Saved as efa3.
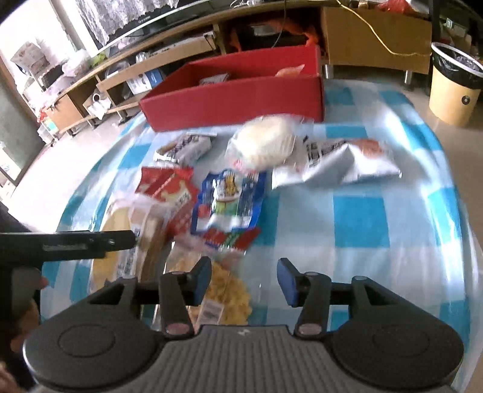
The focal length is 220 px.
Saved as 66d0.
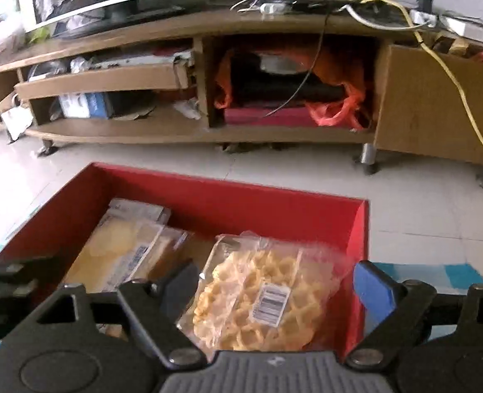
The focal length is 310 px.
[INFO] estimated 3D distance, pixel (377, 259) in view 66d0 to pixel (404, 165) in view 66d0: 35.3 centimetres.
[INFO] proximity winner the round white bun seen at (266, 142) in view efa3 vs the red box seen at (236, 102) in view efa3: The round white bun.
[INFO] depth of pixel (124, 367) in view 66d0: 5.2 centimetres.
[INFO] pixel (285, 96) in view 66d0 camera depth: 68.5 centimetres.
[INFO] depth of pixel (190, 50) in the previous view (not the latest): 68.5 centimetres.
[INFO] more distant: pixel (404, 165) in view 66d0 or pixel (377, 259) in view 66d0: Pixel (404, 165) in view 66d0.
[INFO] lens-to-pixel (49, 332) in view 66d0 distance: 5.9 centimetres.
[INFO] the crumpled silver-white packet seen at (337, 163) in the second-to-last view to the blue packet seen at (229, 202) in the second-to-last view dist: 11.3 centimetres.
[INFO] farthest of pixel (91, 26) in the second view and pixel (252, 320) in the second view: Pixel (91, 26) in the second view.
